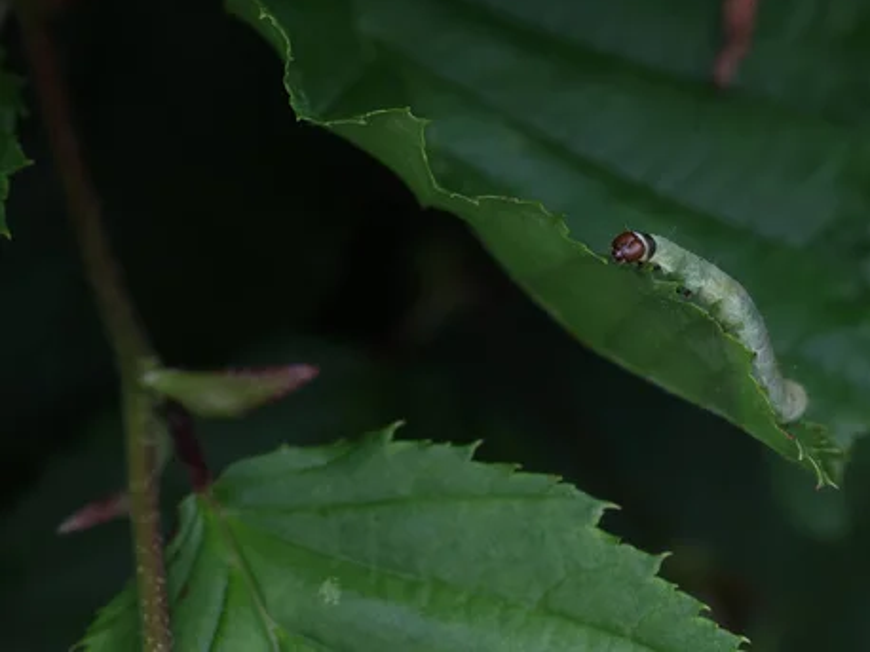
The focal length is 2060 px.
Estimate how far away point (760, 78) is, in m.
0.164
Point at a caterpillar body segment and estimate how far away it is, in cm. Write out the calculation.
Pixel: (718, 308)
Edges: (633, 230), (806, 409)
Size in the image = sqrt((806 - 633)^2 + (409 - 230)^2) = 249 px
Actual size: about 1.7 cm
Distance = focal length * actual size / size in the image = 2060 * 1.7 / 249 = 14.1 cm
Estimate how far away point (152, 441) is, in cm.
14.2
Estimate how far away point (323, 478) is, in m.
0.142
